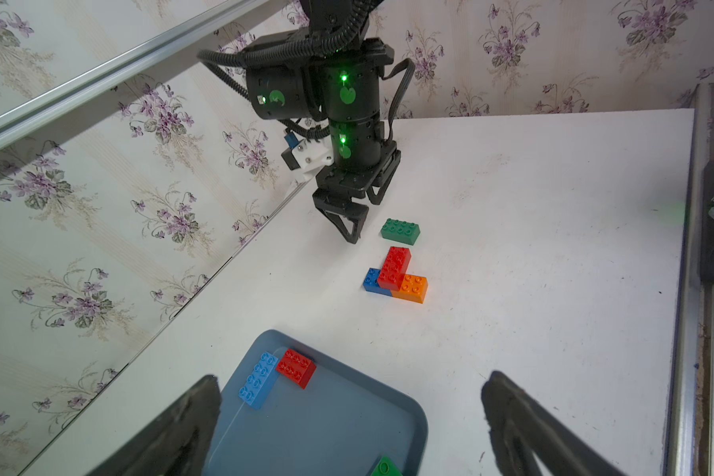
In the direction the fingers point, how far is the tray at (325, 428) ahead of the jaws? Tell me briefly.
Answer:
About 5.1 inches along the axis.
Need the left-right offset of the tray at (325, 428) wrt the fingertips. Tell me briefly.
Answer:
Estimate: 1.4 inches to the left.
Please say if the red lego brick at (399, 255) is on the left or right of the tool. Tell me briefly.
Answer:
Confirmed: right.
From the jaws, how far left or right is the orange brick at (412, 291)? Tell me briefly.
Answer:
Around 3.3 inches to the right.
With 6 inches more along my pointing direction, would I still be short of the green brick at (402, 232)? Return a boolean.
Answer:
True
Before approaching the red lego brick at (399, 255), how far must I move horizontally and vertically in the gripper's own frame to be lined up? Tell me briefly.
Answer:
It's 2.8 inches to the right and 5.0 inches down.
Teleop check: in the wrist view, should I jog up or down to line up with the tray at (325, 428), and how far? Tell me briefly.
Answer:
Looks like 10.3 inches down.
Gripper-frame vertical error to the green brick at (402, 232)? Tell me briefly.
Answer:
The gripper should go 4.9 inches down.
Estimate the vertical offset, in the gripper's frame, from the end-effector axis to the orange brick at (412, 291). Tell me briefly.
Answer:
Move 6.2 inches down.
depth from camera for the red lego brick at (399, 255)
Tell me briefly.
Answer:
Maybe 16.3 inches.
